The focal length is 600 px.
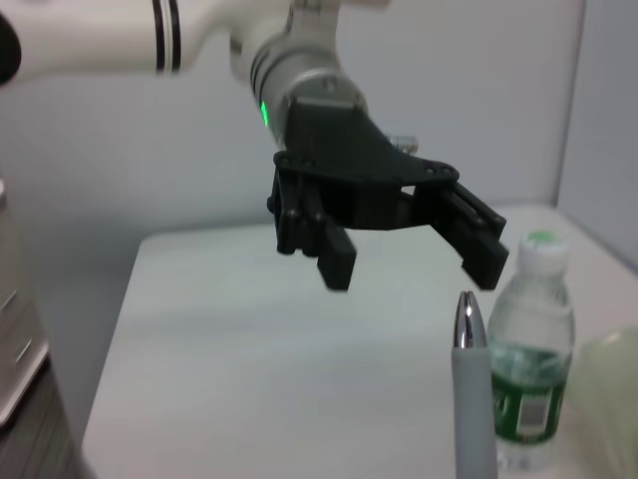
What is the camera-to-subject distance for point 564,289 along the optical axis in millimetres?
417

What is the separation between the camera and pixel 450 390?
0.54 m

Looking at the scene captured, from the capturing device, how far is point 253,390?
1.777 feet

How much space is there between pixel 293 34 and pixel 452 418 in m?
0.33

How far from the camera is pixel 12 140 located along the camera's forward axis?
74.1cm

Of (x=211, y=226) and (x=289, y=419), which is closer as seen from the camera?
(x=289, y=419)

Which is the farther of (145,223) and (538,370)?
(145,223)

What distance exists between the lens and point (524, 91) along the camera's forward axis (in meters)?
0.82

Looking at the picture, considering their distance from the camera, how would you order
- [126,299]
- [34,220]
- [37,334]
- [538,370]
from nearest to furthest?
[538,370] < [126,299] < [34,220] < [37,334]

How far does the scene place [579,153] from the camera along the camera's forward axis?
0.82 meters

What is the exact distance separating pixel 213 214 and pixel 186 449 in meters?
0.42

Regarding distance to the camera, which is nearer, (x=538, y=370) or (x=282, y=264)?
(x=538, y=370)

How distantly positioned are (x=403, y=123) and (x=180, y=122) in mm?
294

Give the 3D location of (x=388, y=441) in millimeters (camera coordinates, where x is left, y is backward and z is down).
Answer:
(-50, -485, 160)

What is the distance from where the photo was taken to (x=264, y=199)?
850 mm

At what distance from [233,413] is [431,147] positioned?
0.49 m

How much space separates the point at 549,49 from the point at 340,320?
462 mm

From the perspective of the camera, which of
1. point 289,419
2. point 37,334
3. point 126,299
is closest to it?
point 289,419

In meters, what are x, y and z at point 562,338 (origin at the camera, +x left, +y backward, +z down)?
(-0.161, -0.415, 0.067)

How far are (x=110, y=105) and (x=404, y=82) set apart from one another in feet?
1.22

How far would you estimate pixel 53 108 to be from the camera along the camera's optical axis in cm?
73.1

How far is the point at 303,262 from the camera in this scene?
750mm

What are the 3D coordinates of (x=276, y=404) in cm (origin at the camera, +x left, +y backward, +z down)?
(4.3, -52.5, 14.2)
